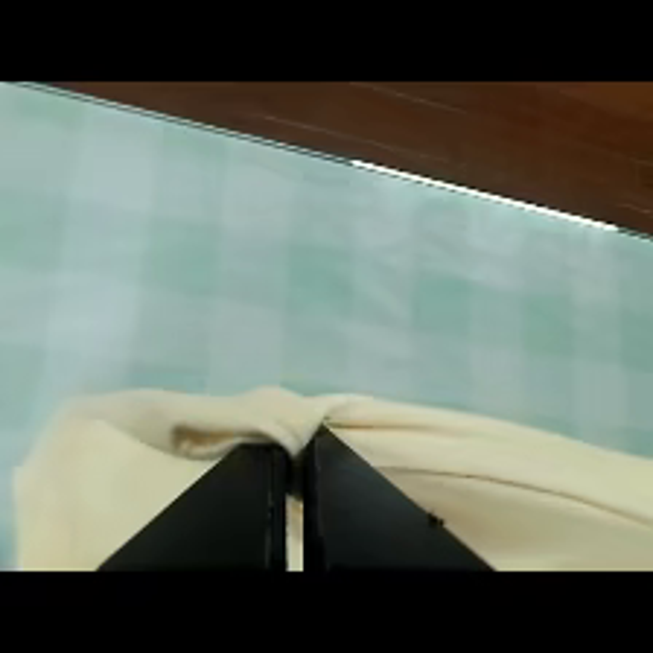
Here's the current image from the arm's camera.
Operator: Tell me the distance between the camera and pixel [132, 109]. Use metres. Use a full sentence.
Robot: The photo places pixel [132, 109] at a depth of 0.361m.
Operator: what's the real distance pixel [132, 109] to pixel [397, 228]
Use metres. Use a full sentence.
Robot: Pixel [132, 109] and pixel [397, 228] are 0.158m apart.
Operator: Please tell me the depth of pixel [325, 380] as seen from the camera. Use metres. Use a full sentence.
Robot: By my estimate, pixel [325, 380] is 0.366m from the camera.
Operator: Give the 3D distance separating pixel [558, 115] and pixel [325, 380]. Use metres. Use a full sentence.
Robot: The vector from pixel [558, 115] to pixel [325, 380] has a length of 0.252m.
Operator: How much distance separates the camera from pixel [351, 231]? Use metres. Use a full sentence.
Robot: From where the picture was taken, pixel [351, 231] is about 0.390m away.
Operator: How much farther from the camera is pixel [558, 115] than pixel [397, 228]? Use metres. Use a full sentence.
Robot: Taking pixel [397, 228] as the reference, pixel [558, 115] is farther away by 0.062m.
